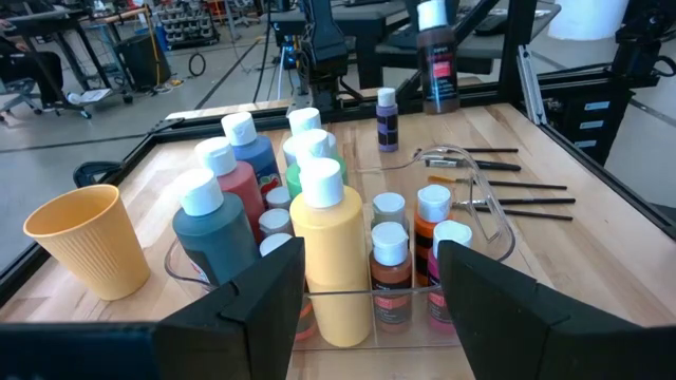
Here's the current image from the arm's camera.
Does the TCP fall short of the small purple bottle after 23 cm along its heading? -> yes
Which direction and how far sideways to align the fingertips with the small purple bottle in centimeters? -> 5.8 cm to the right
